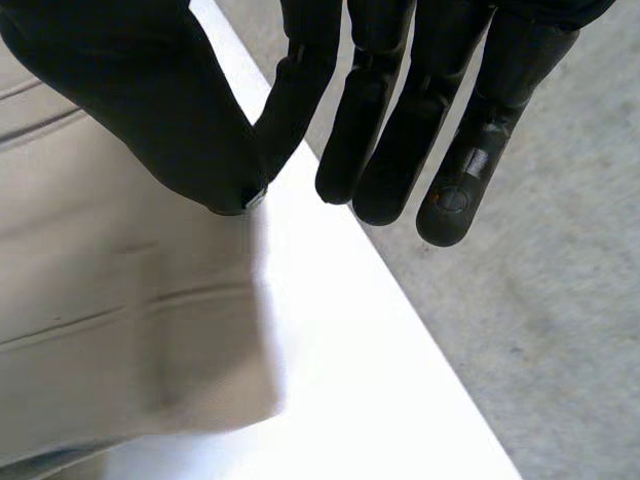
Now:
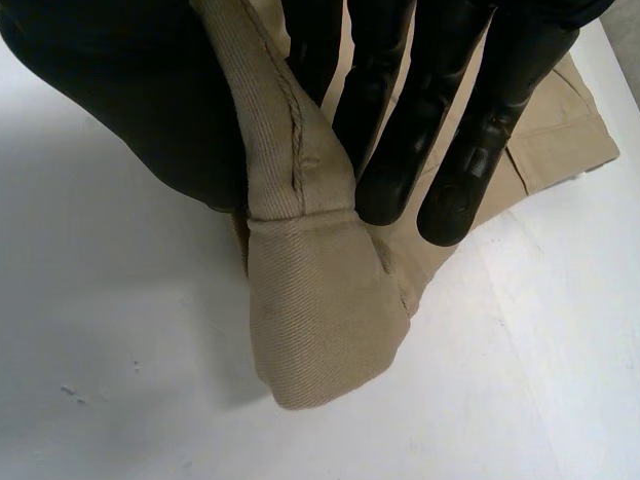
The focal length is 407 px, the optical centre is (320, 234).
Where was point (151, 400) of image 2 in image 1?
out of view
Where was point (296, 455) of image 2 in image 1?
out of view
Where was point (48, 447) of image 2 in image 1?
out of view
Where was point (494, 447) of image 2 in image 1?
out of view
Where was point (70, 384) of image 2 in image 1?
out of view
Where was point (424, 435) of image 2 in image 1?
out of view
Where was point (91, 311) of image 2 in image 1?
out of view
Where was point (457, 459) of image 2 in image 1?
out of view
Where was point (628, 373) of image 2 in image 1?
out of view
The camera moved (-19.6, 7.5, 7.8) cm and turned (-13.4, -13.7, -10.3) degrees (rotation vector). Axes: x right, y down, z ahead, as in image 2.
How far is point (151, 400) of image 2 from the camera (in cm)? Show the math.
Same point in image 1: out of view, so can't triangulate
Depth by eye ≈ 11.6 cm
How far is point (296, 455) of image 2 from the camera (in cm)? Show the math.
Same point in image 1: out of view, so can't triangulate
Depth by eye ≈ 13.5 cm
